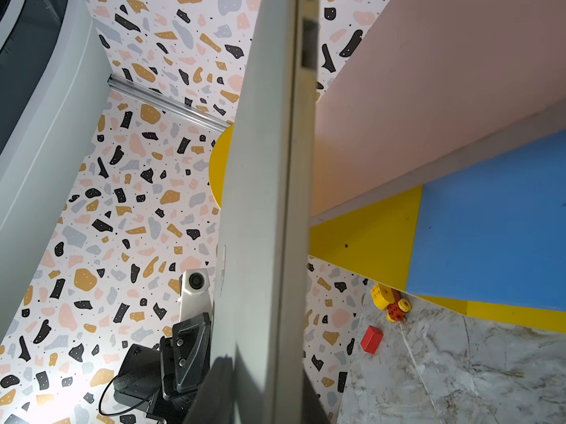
**Lateral offset direction of the blue board at x=532, y=227 relative to the TCP: left or right?**
I'm going with right.

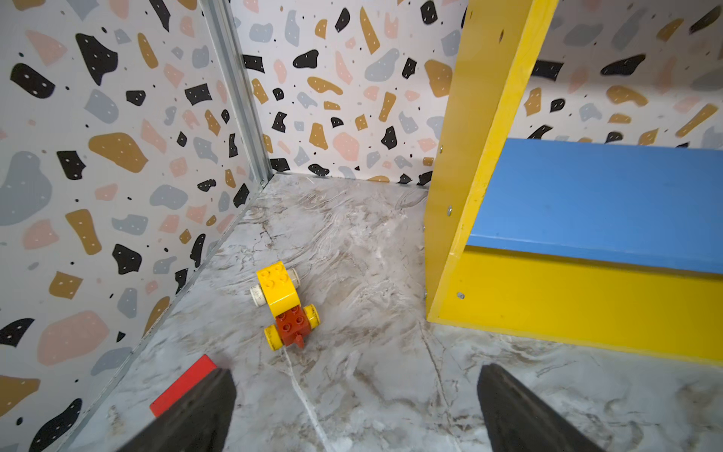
**Lateral offset direction of the yellow-and-red toy at x=275, y=292 relative to the TCP: left or right?**
I'm going with left.

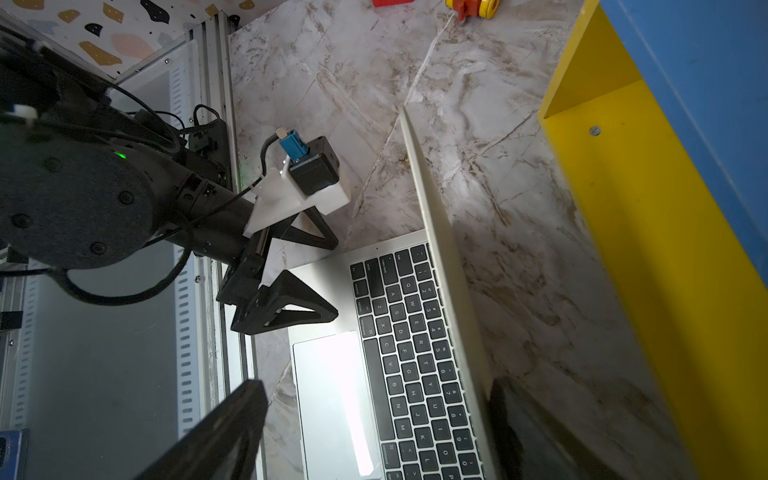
**Lateral offset direction of the laptop at x=393, y=379 relative to the TCP: left or right?**
I'm going with right.

